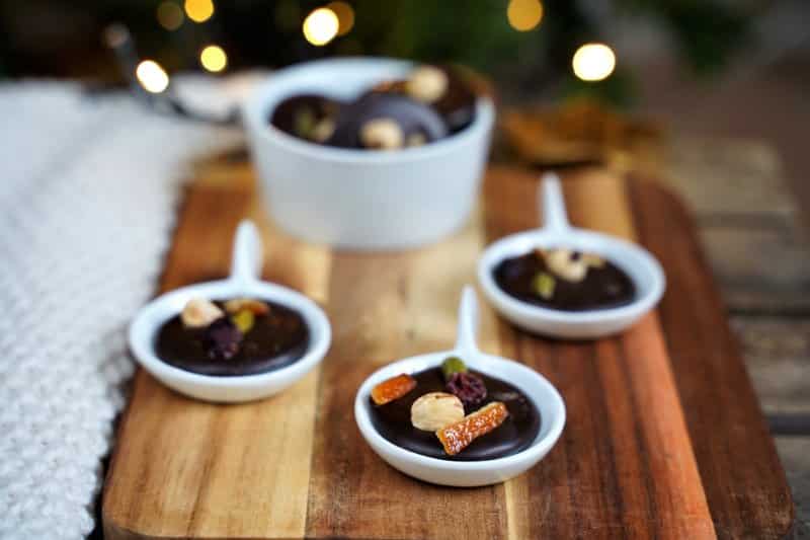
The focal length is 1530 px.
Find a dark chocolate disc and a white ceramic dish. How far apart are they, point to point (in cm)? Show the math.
Dark chocolate disc: pixel (479, 447), depth ≈ 40.7 cm
White ceramic dish: pixel (362, 175), depth ≈ 50.5 cm
Offset across the image ≈ 8.5 cm
Depth offset = 50.5 - 40.7 = 9.8 cm
Distance = √(offset across the image² + depth offset²) = √(8.5² + 9.8²) = 13.0 cm
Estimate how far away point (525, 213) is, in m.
0.559
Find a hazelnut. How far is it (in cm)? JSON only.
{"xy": [435, 411], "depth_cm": 41.1}
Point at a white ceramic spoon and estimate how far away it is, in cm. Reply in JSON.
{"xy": [480, 365], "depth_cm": 44.6}
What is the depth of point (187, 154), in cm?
59.1
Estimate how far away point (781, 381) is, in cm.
48.3
